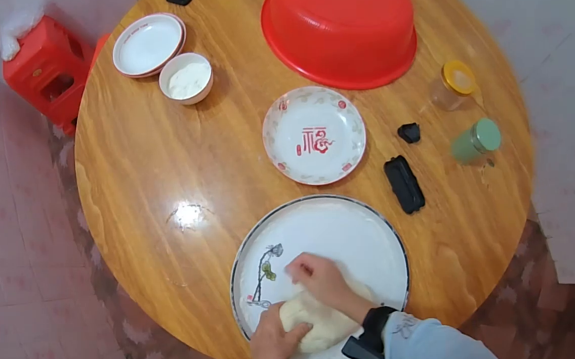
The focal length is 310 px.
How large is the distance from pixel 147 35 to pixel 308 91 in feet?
1.406

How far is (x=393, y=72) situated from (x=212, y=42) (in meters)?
0.435

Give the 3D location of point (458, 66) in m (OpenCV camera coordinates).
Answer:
(0.401, -0.255, 0.604)

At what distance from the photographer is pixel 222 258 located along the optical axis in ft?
1.948

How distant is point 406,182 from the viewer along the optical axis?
60.6 centimetres

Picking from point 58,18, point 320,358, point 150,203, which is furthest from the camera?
point 58,18

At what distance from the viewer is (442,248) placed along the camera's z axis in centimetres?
60.1

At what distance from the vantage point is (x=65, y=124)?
1435mm

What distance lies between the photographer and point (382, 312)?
16.53 inches

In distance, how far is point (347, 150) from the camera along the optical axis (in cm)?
62.6

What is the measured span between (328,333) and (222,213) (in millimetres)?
307

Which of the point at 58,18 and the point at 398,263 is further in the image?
the point at 58,18

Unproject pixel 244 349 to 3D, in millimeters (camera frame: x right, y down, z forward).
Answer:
(-75, 340, 556)

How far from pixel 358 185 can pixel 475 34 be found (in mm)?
653

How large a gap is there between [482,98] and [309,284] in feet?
2.189

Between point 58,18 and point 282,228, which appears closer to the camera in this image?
point 282,228

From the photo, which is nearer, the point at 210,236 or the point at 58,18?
the point at 210,236

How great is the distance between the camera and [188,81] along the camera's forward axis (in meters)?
0.625

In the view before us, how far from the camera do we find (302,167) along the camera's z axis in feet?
2.006

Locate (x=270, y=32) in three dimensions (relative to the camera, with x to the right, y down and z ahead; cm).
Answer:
(-2.8, -34.4, 67.4)

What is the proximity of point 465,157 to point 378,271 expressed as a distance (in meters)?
0.343

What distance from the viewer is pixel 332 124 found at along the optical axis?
639mm

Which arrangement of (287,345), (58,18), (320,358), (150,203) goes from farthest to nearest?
(58,18)
(150,203)
(320,358)
(287,345)
